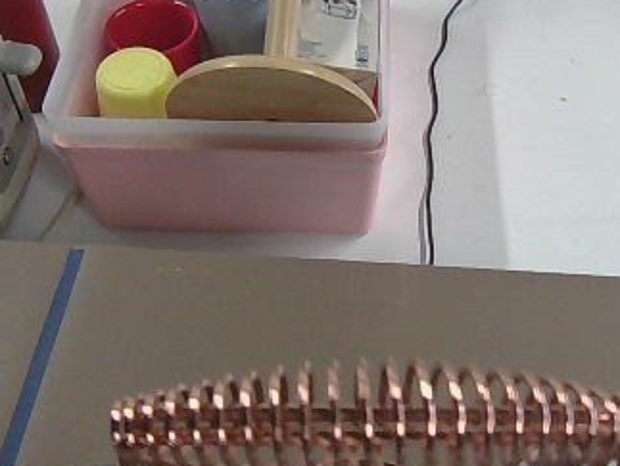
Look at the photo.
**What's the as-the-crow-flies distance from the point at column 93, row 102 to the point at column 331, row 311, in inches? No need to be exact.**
11

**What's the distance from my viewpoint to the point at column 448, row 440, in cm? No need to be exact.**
14

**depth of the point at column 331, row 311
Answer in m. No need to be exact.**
0.55

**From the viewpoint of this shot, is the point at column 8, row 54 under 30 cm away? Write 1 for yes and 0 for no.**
0

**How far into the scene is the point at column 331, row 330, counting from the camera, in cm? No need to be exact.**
54

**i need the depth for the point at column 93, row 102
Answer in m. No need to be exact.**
0.68

